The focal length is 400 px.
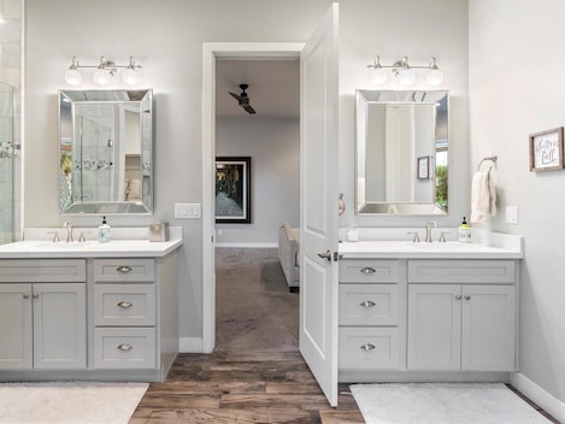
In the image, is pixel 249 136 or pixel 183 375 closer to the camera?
pixel 183 375

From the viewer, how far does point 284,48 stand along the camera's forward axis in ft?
9.80

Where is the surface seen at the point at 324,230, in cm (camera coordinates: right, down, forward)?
(25, 11, 240)

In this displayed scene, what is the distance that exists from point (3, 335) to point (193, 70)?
2.24 meters

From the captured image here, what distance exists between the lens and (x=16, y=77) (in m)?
2.89

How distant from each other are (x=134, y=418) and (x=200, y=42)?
2.58 meters

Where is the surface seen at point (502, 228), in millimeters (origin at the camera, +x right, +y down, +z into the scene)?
(1481, 104, 2783)

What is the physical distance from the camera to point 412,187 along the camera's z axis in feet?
10.3

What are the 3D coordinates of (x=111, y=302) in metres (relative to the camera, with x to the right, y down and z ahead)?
(-1.10, 0.58, 2.50)

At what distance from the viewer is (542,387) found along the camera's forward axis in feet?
8.05

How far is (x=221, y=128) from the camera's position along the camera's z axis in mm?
8233

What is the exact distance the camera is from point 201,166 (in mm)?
3028

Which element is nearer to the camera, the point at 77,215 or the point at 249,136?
the point at 77,215

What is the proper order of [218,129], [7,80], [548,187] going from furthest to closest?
[218,129]
[7,80]
[548,187]

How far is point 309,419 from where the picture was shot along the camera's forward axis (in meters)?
2.21

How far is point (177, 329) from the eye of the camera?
9.95 ft

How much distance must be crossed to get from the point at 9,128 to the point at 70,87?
21.9 inches

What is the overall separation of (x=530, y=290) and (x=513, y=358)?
0.45 metres

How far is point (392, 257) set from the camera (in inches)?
101

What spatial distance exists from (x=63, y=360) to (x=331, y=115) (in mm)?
2258

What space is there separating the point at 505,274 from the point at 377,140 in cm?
125

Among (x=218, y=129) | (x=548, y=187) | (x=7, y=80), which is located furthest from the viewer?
(x=218, y=129)

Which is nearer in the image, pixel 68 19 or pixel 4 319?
pixel 4 319
